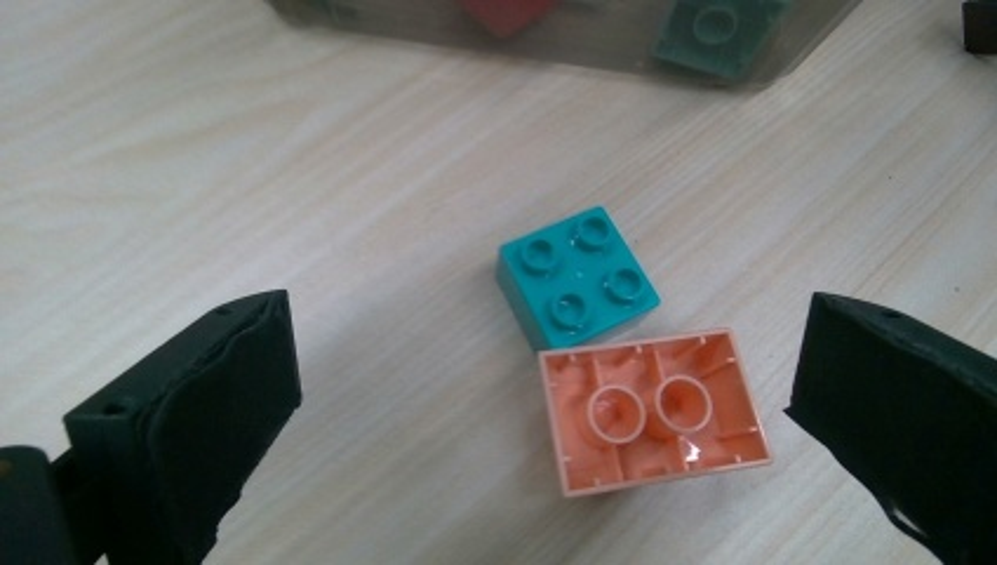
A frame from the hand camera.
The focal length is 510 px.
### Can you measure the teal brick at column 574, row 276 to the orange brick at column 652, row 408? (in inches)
1.5 in

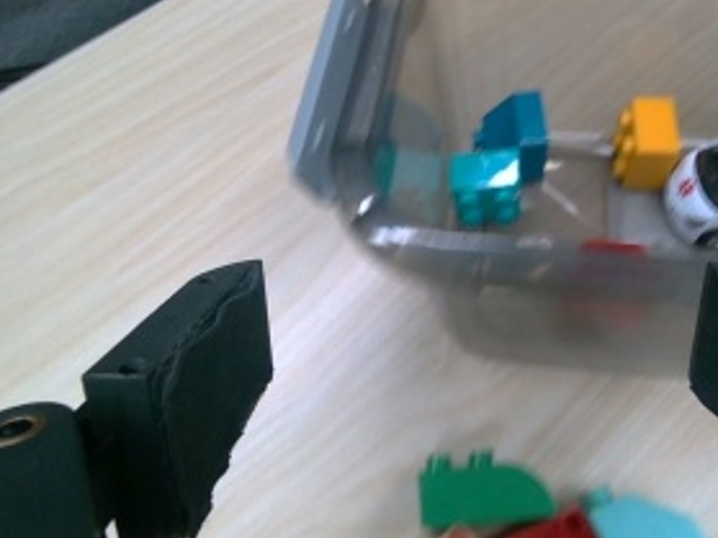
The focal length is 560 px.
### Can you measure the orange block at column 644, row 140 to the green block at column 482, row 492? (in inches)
6.6 in

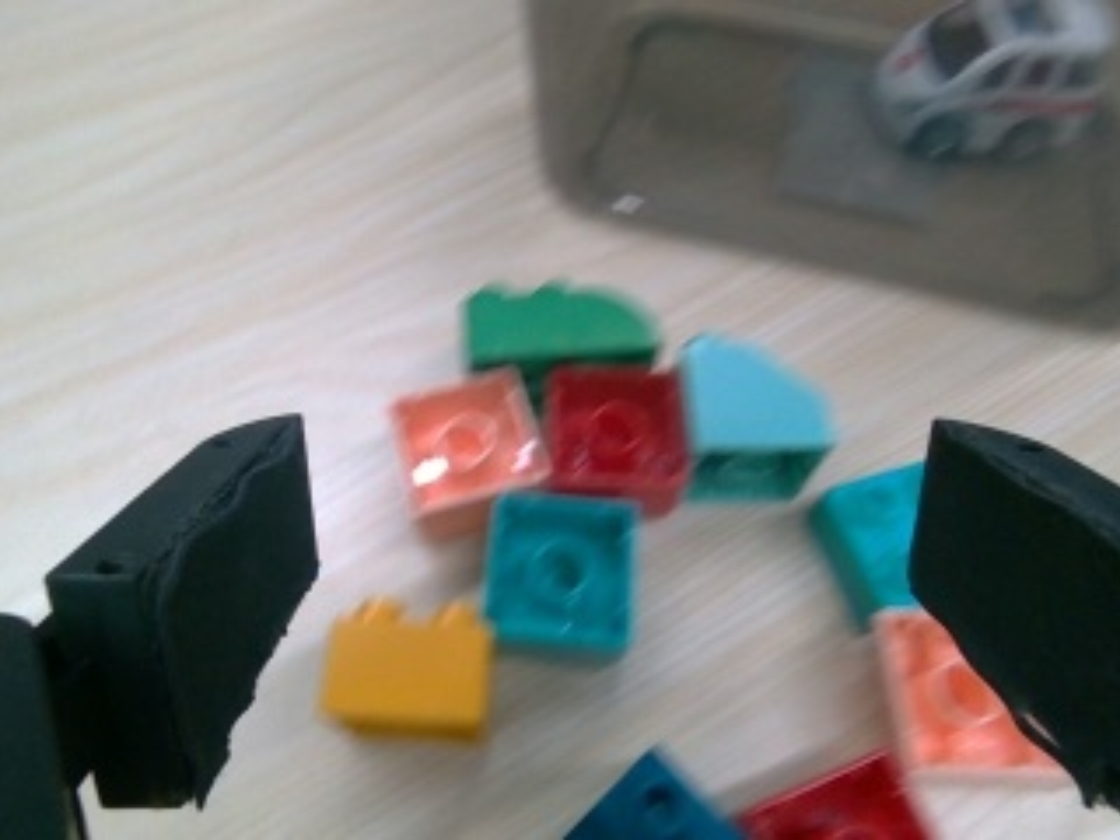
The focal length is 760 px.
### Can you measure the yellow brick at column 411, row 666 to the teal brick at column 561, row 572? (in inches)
1.5 in

